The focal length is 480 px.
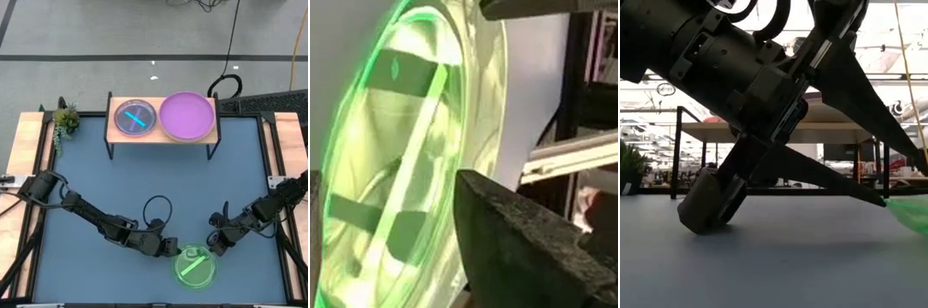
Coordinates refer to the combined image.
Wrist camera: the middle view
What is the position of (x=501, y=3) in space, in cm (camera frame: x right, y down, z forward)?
(1.4, -5.8, 18.9)

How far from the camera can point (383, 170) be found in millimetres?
166

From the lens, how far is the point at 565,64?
456 millimetres

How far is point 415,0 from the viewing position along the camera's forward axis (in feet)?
0.532

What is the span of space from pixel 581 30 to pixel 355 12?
339mm

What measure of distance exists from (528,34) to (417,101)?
0.511 feet

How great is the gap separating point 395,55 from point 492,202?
8.2 cm

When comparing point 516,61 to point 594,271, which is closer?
point 594,271

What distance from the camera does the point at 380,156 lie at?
162 millimetres

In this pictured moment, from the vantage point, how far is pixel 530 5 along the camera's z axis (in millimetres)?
187

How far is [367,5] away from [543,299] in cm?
9.6

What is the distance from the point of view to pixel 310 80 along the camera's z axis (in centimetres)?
11.6

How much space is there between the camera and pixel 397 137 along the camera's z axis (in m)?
0.170

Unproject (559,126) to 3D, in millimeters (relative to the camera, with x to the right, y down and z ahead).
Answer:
(85, -27, 479)

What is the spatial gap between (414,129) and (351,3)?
0.064m

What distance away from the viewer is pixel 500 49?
0.249 m

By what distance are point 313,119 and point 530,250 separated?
0.227ft

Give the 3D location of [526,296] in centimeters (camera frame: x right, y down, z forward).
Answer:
(0.9, 2.1, 7.7)

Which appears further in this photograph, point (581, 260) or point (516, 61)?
point (516, 61)

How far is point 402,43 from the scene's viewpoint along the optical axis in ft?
0.526
